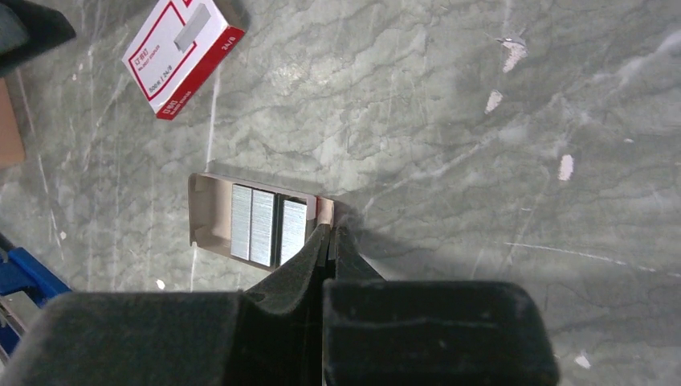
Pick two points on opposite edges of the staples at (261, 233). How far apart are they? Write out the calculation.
Actual span: about 3.4 cm
Opposite edges: (260, 263), (263, 191)
Span in the image = sqrt((263 - 260)^2 + (263 - 191)^2) = 72 px
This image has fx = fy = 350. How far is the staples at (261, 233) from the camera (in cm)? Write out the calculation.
Depth = focal length * actual span / span in the image = 350 * 3.4 / 72 = 16.5 cm
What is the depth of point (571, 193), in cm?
11.3
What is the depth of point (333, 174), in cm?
15.1
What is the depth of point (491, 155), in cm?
12.2
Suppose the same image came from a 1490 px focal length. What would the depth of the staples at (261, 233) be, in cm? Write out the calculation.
Depth = focal length * actual span / span in the image = 1490 * 3.4 / 72 = 70.4 cm
